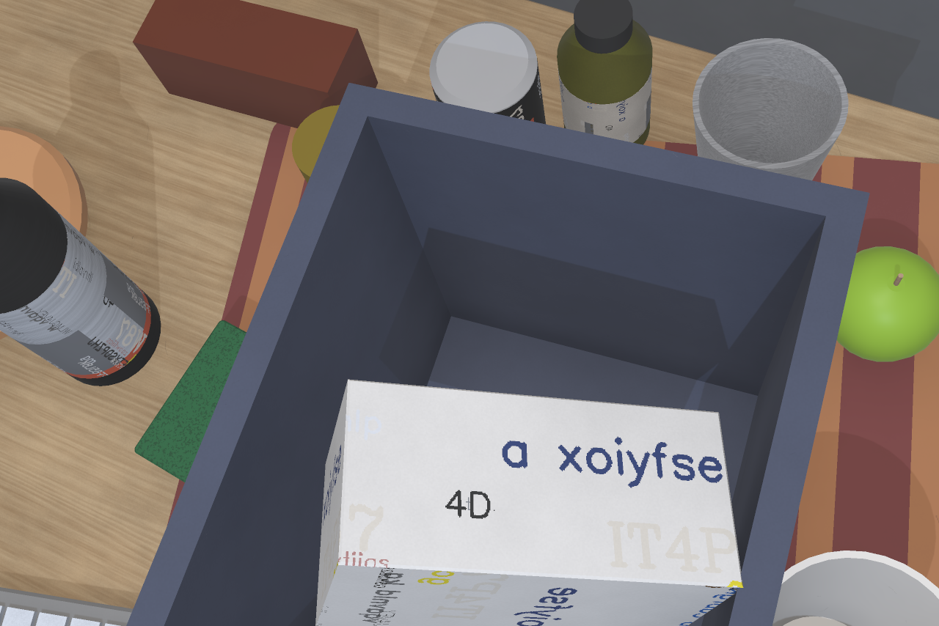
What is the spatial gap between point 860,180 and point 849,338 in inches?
4.53

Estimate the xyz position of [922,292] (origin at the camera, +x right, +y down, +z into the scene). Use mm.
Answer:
(224, -10, 539)

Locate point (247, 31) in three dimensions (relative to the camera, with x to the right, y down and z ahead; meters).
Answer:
(-0.132, -0.168, 0.649)

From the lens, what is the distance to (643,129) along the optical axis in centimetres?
63.3

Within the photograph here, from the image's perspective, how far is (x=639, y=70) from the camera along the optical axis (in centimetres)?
57.6

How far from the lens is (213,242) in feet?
2.190

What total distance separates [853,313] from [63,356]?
0.417 metres

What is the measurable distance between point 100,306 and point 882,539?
42.2 cm

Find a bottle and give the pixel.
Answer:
(606,72)

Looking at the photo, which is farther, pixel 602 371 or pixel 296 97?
pixel 296 97

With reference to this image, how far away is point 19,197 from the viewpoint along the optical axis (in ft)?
1.700

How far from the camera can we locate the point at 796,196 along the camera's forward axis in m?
0.387

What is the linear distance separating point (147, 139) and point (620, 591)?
1.584ft

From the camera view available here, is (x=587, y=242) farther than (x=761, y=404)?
No

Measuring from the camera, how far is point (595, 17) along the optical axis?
556 mm

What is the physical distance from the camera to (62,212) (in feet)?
2.194

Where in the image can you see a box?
(521, 512)

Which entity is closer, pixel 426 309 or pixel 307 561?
pixel 307 561

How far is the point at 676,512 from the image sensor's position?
0.348 m
